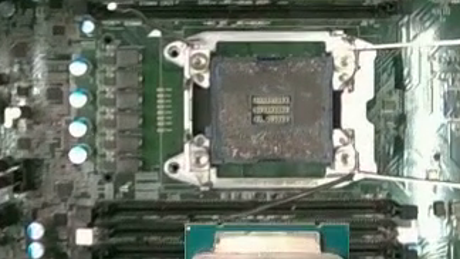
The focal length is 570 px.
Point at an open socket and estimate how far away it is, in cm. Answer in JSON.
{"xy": [270, 108], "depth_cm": 27.1}
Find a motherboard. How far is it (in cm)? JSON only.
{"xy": [449, 205], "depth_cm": 27.4}
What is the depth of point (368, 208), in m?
0.271
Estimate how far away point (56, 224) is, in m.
0.271
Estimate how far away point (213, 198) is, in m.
0.272
